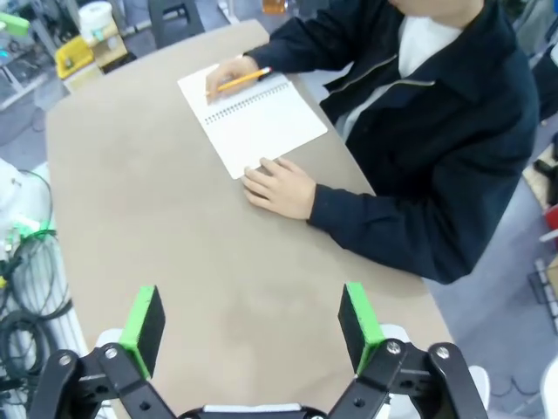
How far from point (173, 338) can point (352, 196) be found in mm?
369

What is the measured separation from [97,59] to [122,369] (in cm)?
207.6

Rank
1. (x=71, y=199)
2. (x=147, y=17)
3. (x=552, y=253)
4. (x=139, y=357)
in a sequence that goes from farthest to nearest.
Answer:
(x=147, y=17) → (x=552, y=253) → (x=71, y=199) → (x=139, y=357)

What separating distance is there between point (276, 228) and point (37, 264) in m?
0.63

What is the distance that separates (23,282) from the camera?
2.024 ft

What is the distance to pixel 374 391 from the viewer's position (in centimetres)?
7.7

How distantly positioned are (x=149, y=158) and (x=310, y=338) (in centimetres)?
44.1

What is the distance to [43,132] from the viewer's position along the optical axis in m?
1.61

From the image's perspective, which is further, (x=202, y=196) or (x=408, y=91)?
(x=202, y=196)

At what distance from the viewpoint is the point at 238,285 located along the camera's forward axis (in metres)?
0.51

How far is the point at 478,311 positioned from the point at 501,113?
1370mm

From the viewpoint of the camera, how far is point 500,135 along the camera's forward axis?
0.35 m

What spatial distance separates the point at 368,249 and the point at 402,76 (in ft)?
0.95

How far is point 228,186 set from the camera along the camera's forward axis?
55.9 centimetres

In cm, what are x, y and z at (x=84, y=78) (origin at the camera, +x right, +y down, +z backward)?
(-117.7, -83.9, -152.7)

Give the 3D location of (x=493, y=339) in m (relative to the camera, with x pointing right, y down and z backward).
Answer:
(1.113, 0.630, -1.292)

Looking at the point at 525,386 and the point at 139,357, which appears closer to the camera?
the point at 139,357

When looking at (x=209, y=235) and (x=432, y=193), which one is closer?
(x=432, y=193)

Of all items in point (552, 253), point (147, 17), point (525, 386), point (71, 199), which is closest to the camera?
point (71, 199)

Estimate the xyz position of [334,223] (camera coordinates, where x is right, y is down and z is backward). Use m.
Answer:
(0.085, 0.010, -0.486)

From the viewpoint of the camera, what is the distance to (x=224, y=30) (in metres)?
0.70

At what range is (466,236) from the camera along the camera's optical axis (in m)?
0.42

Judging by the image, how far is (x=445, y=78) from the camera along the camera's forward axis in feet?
1.25
